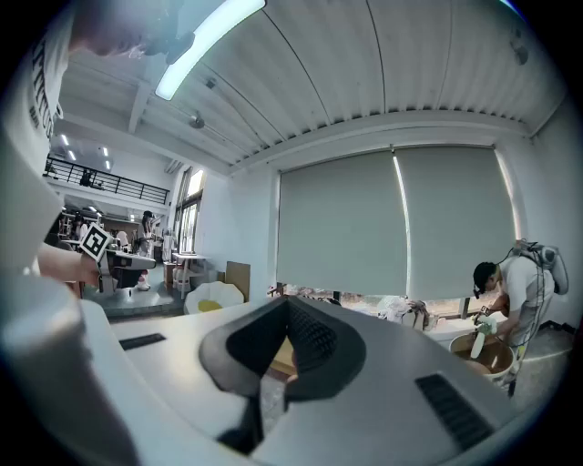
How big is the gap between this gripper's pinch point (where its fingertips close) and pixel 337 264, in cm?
168.2

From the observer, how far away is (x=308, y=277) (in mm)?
1809

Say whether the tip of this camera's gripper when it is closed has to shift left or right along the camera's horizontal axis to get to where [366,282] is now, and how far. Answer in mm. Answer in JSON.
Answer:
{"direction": "right", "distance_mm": 912}

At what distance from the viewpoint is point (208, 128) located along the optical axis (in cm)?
156.0

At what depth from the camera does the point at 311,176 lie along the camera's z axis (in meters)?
1.95

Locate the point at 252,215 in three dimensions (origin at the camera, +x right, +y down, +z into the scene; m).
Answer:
(-0.587, -0.274, 2.203)

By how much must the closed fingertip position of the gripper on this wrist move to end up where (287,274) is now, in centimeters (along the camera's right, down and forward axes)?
(-1.3, 57.3, 187.3)

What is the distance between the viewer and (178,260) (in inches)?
96.25

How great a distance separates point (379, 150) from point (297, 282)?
211.6cm

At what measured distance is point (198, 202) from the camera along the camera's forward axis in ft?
13.01

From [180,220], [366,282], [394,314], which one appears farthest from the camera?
[180,220]

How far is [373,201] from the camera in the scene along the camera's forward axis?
58.37 inches

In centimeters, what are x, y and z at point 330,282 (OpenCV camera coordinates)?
(52.4, 64.2, 165.0)

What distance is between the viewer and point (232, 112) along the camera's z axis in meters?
1.35

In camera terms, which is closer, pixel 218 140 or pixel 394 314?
pixel 394 314

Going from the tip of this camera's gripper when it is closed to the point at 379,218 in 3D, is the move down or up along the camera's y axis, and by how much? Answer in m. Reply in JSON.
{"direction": "up", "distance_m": 0.206}

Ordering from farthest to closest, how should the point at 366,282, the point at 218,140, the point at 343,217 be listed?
the point at 218,140
the point at 343,217
the point at 366,282

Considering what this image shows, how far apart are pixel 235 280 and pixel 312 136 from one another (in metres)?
2.56

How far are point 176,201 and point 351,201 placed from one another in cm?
718.5

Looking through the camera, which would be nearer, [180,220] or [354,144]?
[354,144]

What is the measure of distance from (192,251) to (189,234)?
3.169 ft

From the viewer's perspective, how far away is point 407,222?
49.78 inches

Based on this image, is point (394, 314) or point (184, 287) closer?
point (394, 314)

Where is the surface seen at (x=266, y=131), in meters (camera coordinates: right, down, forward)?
(-0.326, -1.472, 1.747)

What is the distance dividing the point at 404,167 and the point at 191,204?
586.5 cm

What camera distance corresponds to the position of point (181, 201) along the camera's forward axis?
16.279 feet

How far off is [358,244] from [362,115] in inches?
65.07
